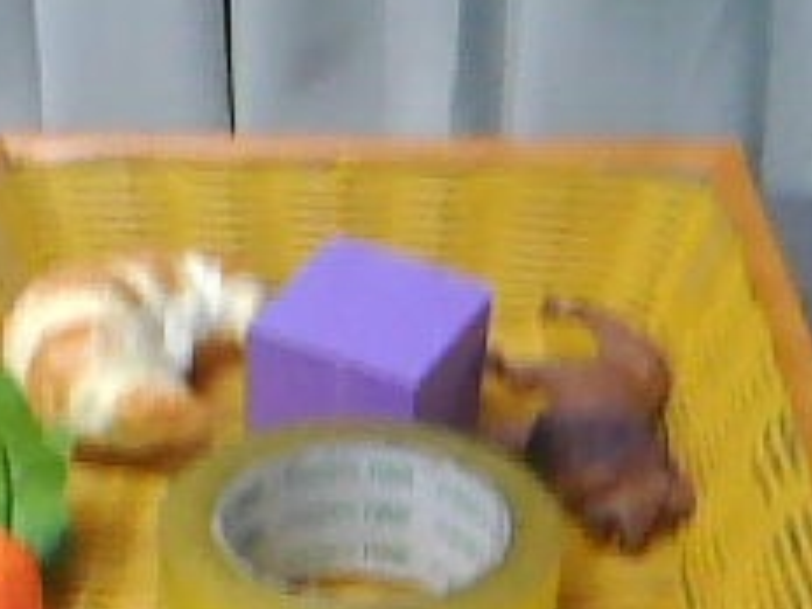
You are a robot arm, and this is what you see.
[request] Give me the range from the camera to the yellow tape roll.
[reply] 19.9 inches
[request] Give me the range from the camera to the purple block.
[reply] 21.0 inches
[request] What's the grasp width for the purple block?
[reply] 2.9 inches
